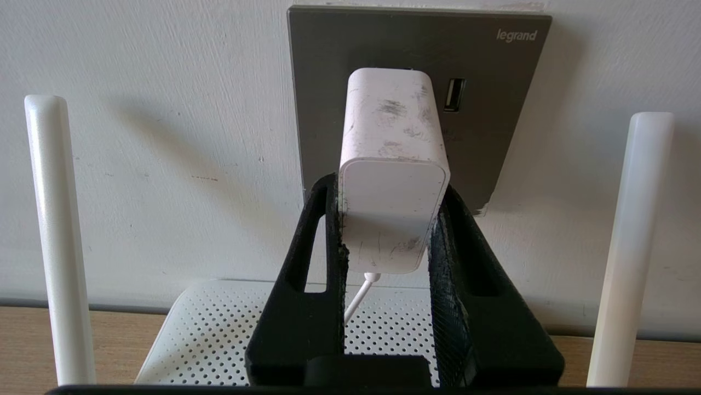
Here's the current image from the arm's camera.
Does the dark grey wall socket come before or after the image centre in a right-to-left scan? Before.
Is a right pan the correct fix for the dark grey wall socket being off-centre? Yes.
